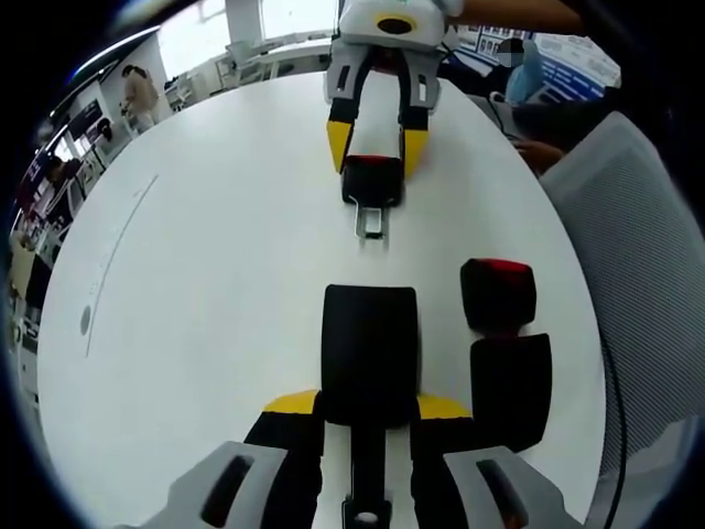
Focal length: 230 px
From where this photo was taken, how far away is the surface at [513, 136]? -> 66.4 cm
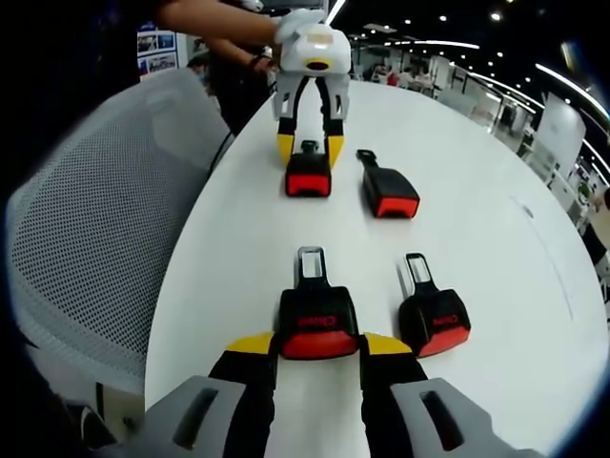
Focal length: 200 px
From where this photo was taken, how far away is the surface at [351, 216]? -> 21.0 cm
